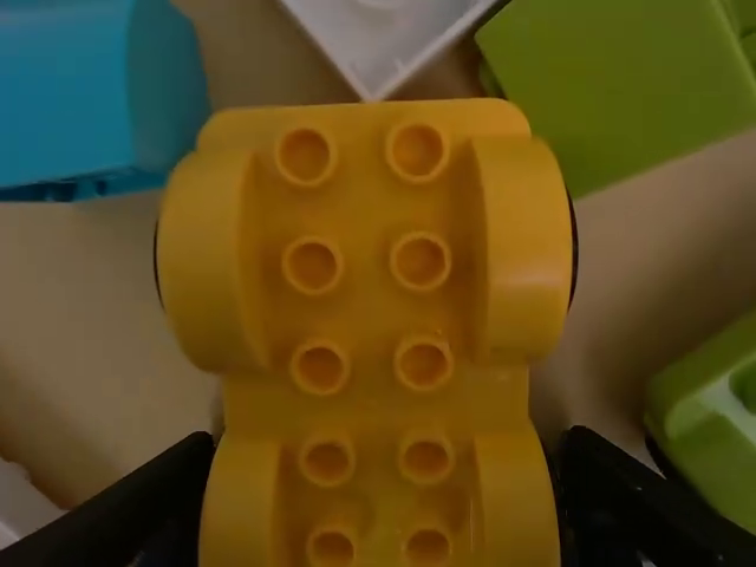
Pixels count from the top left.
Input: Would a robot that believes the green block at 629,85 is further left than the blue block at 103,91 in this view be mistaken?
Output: Yes.
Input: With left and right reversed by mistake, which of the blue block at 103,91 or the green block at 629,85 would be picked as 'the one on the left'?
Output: The green block.
